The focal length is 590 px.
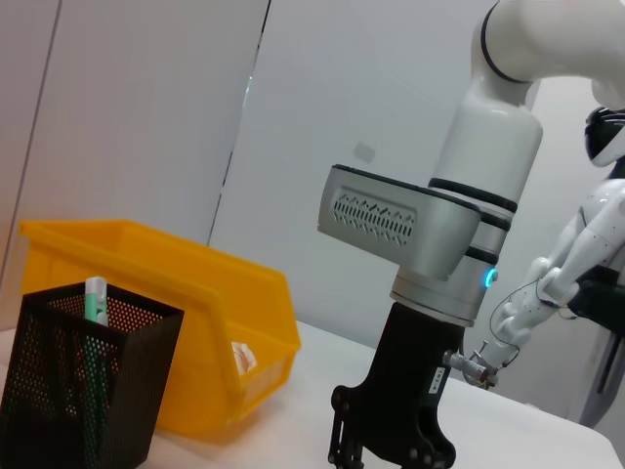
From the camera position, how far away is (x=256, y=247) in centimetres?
91.0

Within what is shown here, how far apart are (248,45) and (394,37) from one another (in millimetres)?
207

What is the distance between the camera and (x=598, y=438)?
72.3 cm

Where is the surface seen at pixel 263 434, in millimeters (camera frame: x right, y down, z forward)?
(-36, 165, 501)

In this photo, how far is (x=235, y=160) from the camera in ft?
2.977

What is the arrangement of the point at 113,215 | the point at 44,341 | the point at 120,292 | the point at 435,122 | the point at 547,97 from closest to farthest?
the point at 44,341 < the point at 120,292 < the point at 113,215 < the point at 435,122 < the point at 547,97

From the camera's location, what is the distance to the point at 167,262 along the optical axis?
58.5cm

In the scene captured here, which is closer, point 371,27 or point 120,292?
point 120,292

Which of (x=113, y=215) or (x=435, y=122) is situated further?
(x=435, y=122)

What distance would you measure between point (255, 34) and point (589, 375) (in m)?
1.681

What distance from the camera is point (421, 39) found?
0.832 m

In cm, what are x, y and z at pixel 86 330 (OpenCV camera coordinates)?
(-12.5, 5.3, 34.1)

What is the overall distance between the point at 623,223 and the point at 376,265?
1257 mm

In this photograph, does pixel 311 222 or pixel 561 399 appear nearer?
pixel 311 222

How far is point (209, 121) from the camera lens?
2.675 ft

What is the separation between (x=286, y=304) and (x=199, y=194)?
349 mm

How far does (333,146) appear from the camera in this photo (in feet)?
2.856

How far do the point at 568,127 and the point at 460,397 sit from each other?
6.171ft

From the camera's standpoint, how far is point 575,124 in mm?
2303

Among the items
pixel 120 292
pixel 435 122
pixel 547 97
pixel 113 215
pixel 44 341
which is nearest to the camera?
pixel 44 341

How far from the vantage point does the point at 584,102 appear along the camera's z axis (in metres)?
2.291

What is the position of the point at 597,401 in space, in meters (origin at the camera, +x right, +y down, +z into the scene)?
(0.921, 0.520, 1.903)

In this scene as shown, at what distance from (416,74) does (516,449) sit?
0.501 metres
